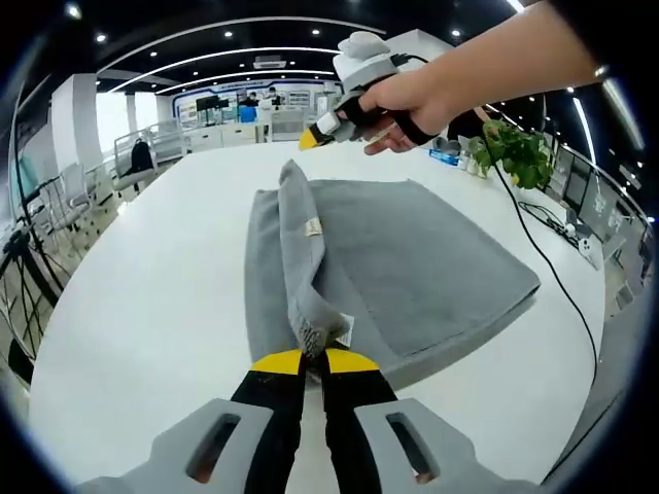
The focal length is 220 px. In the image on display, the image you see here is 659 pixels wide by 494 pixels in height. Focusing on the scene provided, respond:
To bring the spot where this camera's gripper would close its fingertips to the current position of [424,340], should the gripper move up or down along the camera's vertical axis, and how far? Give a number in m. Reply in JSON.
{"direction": "down", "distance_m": 0.024}

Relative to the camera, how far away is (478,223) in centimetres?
34.3

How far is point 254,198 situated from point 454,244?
33.2 centimetres

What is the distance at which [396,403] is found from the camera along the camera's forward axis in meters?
0.058

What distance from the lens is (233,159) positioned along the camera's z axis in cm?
63.4

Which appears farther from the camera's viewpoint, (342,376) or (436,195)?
(436,195)

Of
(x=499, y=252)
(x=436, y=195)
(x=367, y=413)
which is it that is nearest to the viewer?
(x=367, y=413)

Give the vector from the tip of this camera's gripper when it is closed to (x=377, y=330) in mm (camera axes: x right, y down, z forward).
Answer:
(46, 14, 39)

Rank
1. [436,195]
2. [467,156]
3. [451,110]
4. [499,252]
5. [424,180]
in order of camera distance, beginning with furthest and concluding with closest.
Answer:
[467,156] > [424,180] > [436,195] > [499,252] > [451,110]

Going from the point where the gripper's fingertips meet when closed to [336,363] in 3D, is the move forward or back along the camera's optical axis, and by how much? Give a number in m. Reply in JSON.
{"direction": "back", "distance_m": 0.033}

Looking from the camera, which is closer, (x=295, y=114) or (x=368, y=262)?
(x=368, y=262)

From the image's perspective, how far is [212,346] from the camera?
0.142m

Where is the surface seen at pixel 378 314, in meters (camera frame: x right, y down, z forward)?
(0.047, 0.055, 0.178)

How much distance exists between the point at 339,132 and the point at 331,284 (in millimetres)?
195

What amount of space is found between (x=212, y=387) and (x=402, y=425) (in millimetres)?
128

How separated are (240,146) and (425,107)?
86.7 centimetres

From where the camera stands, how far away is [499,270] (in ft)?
0.762

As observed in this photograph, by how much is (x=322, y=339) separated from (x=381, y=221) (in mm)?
234

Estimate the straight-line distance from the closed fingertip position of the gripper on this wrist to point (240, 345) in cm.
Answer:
6.8

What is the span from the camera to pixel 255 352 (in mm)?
143

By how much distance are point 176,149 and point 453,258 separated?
2.763 metres

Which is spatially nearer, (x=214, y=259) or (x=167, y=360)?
(x=167, y=360)

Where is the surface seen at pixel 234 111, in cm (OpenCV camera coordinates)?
(-226.9, -353.6, 439.2)

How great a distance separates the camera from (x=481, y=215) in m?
0.380

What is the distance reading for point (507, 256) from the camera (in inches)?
10.23

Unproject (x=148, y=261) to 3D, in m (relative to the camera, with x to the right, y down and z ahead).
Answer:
(-0.222, 0.014, 0.211)

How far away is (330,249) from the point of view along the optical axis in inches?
9.84
